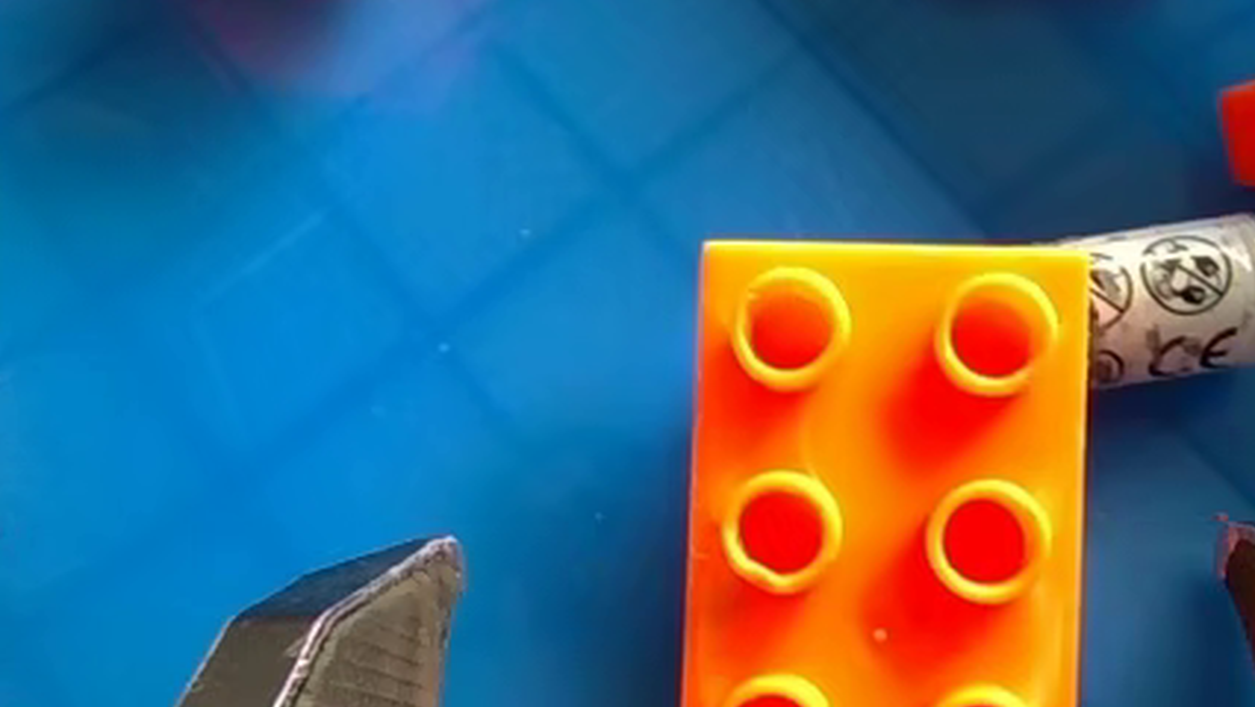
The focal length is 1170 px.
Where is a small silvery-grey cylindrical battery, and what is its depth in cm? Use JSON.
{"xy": [1191, 299], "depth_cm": 10.3}
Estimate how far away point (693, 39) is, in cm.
12.6
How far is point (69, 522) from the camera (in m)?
0.116
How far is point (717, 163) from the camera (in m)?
0.121
